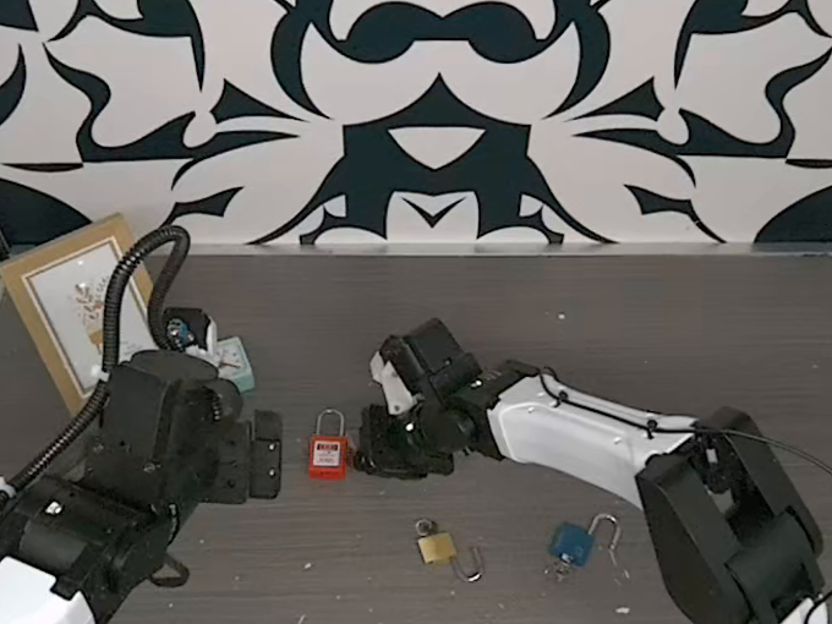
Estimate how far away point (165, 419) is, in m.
0.570
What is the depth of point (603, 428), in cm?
67.4
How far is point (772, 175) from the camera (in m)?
1.205
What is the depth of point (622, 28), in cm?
104.2
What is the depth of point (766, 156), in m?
1.183
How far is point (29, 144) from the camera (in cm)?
115.9
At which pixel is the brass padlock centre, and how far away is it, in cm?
(436, 549), 96.2 cm
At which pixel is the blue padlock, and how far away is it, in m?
(573, 542), 0.964 m
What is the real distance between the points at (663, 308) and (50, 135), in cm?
81.2
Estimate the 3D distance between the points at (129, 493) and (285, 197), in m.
0.723
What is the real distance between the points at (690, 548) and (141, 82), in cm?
82.2
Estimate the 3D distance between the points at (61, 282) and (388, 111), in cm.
43.1
